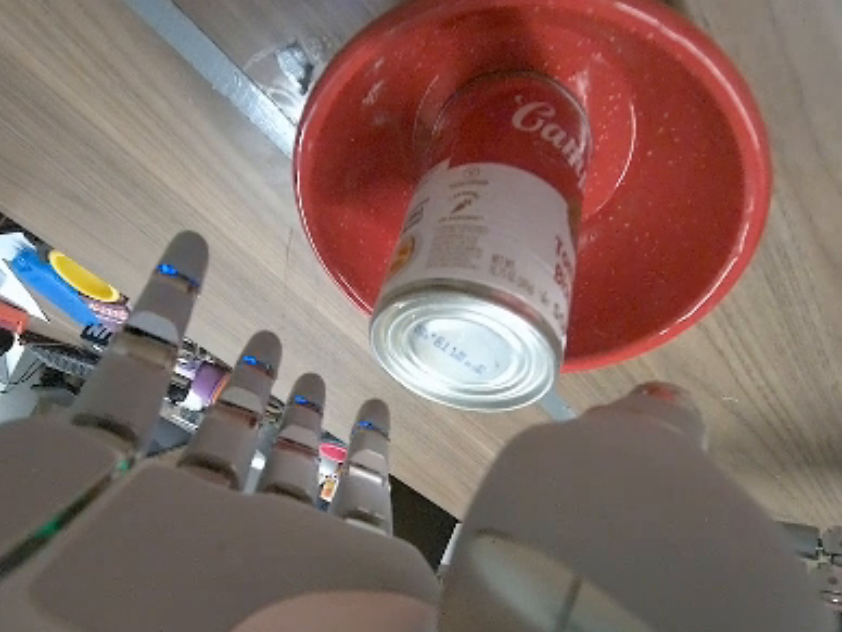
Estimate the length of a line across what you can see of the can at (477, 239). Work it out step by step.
Actual size ~ 5.5 cm
Endpoints: (402, 229), (576, 252)
Size in the image = sqrt((576 - 402)**2 + (252 - 229)**2) = 176 px
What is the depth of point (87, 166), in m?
0.297
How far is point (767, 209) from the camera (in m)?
0.138
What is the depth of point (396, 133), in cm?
19.4
